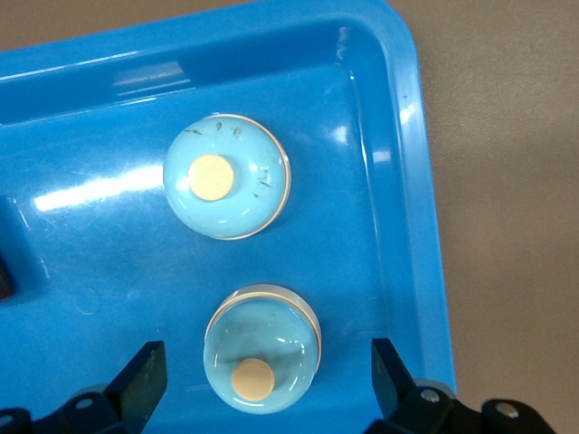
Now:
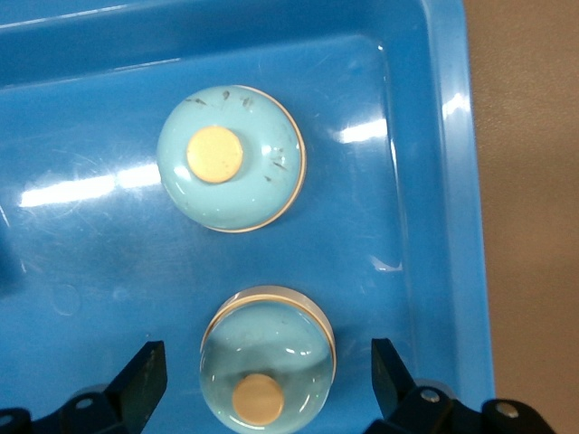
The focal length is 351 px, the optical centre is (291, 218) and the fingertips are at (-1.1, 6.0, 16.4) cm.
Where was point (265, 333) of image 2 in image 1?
[258, 324]
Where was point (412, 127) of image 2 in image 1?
[378, 144]
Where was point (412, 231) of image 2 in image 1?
[381, 233]
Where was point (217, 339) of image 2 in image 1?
[218, 331]
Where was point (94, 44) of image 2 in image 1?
[106, 83]
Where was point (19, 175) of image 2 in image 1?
[44, 195]
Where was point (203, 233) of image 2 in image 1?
[203, 240]
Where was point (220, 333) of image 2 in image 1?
[220, 326]
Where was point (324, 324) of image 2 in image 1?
[309, 315]
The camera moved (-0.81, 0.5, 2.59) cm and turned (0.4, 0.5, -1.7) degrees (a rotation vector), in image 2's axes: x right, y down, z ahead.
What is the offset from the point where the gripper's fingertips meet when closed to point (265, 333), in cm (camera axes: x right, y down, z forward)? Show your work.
Same point in image 1: (258, 324)
Lens distortion: small
Without the rotation = (258, 324) rotated by (-0.4, -0.5, 1.7) degrees = (252, 326)
Parallax in x = 252 - 265 = -13 px
Pixels from centre = 252 - 291 = -39 px
Depth = (focal length · move right - pixels from centre · move ahead) / parallax = (351 · (-0.81) - (-39) · 2.59) / (-13) = (-284.31 - (-101.01)) / (-13) = -183.3 / (-13) = 14.1 cm
Right of the camera = (x - centre x) · depth / focal length = (265 - 291) · 14.1 / 351 = -1.0 cm
Down from the camera = (y - centre y) · depth / focal length = (333 - 218) · 14.1 / 351 = 4.6 cm
From the fingertips = (right, down, depth) - fingertips = (-1.0, 4.6, 14.1) - (-1.1, 6.0, 16.4) = (0.1, -1.4, -2.3) cm
Between the fingers? maybe
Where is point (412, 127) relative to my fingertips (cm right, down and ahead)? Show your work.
Same point in image 1: (378, 144)
Lens distortion: small
Without the rotation = (378, 144) rotated by (-0.4, -0.5, 1.7) degrees = (377, 149)
Parallax in x = 377 - 412 = -35 px
Pixels from centre = 377 - 291 = 86 px
Depth = (focal length · move right - pixels from centre · move ahead) / parallax = (351 · (-0.81) - 86 · 2.59) / (-35) = (-284.31 - 222.74) / (-35) = -507.05 / (-35) = 14.5 cm
Right of the camera = (x - centre x) · depth / focal length = (412 - 291) · 14.5 / 351 = 5.0 cm
Down from the camera = (y - centre y) · depth / focal length = (127 - 218) · 14.5 / 351 = -3.8 cm
From the fingertips = (right, down, depth) - fingertips = (5.0, -3.8, 14.5) - (-1.1, 6.0, 16.4) = (6.1, -9.8, -1.9) cm
Between the fingers? no
